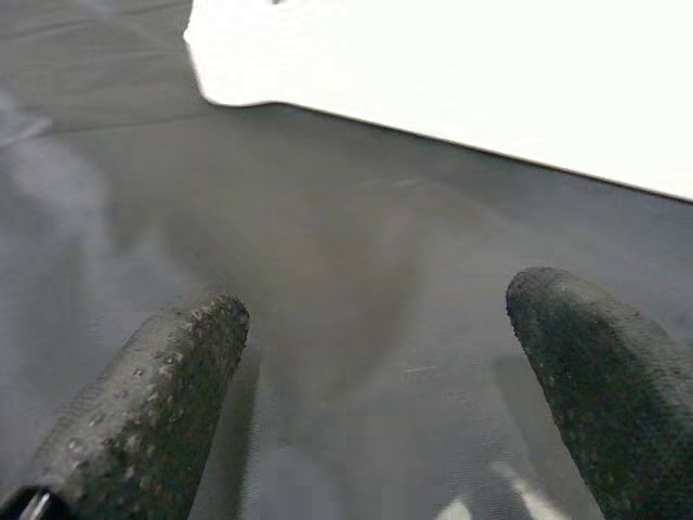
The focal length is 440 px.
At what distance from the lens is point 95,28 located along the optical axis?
12.74 inches

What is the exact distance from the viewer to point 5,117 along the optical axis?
0.228 meters

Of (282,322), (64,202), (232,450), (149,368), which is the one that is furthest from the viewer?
(64,202)

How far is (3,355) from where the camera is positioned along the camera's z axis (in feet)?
0.426

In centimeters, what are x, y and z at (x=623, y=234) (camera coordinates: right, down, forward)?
(11.2, -1.1, 17.7)

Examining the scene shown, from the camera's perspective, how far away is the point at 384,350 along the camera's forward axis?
0.137 meters

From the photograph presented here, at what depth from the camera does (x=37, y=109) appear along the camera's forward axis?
0.234 m

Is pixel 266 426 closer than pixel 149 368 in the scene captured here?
No

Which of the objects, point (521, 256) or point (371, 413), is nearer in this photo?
point (371, 413)

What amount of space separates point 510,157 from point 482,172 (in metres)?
0.019

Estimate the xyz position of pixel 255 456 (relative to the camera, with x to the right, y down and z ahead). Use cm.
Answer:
(-2.4, 5.1, 11.3)

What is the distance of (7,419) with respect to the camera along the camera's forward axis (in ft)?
0.383

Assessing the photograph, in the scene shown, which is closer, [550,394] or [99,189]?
[550,394]

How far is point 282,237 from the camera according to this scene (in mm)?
171

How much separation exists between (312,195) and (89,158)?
0.358 feet

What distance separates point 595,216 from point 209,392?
0.562 feet

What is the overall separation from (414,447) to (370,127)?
15.9 centimetres

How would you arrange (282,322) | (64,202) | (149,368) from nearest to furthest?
1. (149,368)
2. (282,322)
3. (64,202)

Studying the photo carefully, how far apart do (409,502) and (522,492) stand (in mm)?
30

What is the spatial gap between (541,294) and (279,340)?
8.1 centimetres

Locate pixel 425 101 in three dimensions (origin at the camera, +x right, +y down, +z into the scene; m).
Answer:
(0.038, -0.079, 0.217)

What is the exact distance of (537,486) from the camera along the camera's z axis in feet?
0.371

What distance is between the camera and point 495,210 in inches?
7.29
